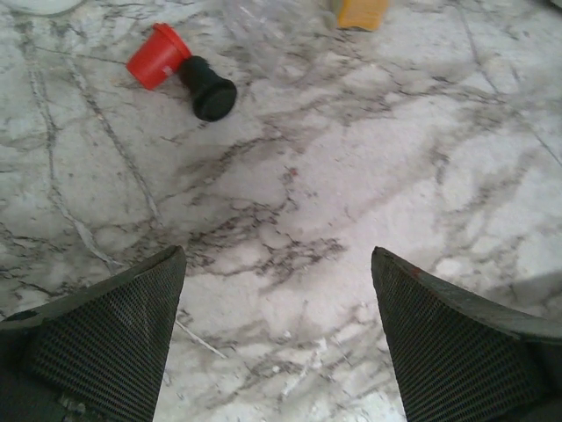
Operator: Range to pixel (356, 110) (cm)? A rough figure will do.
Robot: Looks like 29 cm.
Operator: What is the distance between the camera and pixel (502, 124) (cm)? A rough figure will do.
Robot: It's about 30 cm away.
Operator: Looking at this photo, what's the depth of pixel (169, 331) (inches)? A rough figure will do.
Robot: The camera is 5 in from pixel (169, 331).
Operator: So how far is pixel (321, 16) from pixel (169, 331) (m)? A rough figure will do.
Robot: Around 0.29 m, point to point.
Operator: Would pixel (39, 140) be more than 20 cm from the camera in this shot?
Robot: yes
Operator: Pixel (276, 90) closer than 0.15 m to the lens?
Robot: no
